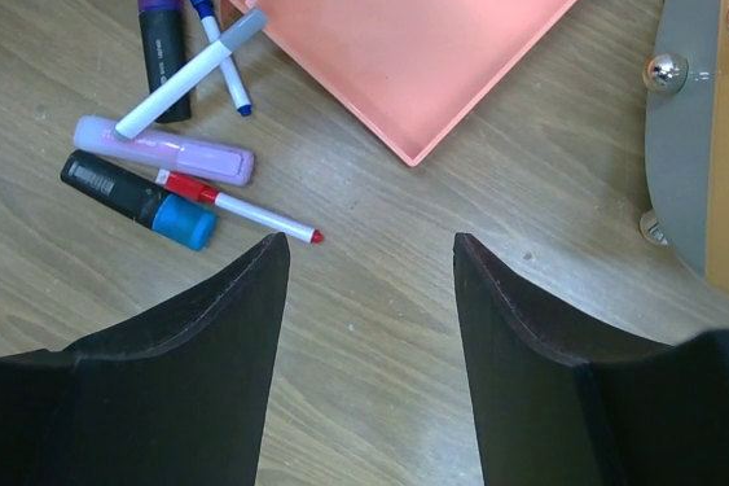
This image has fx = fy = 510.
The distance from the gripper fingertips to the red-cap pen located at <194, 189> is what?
210 millimetres.
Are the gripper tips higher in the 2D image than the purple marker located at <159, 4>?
No.
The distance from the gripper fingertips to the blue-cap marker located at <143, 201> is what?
227 millimetres.
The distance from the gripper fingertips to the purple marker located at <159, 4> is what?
272 millimetres.
